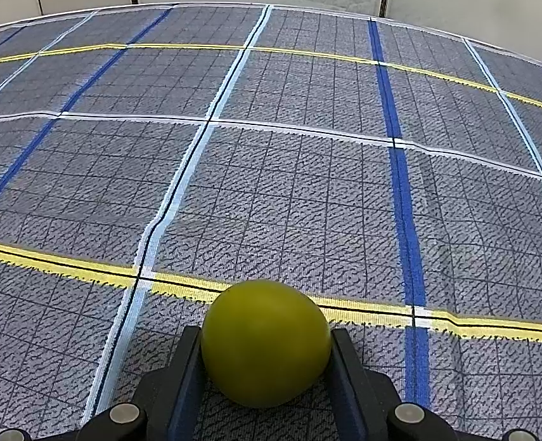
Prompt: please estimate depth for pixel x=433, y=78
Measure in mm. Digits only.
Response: 268

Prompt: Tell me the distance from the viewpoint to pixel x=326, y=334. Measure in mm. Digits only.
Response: 103

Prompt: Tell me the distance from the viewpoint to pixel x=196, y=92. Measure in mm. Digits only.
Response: 237

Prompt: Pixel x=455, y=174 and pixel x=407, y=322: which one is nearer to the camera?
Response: pixel x=407, y=322

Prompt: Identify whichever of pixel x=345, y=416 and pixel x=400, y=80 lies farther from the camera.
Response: pixel x=400, y=80

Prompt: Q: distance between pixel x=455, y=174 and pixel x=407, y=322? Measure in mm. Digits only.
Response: 97

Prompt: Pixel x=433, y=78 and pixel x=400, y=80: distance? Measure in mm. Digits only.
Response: 33

